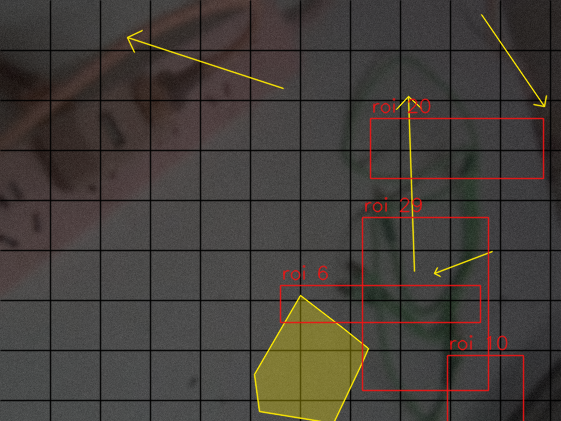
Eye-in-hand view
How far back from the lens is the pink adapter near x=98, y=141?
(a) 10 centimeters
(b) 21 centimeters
b

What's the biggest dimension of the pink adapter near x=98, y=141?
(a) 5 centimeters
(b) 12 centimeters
a

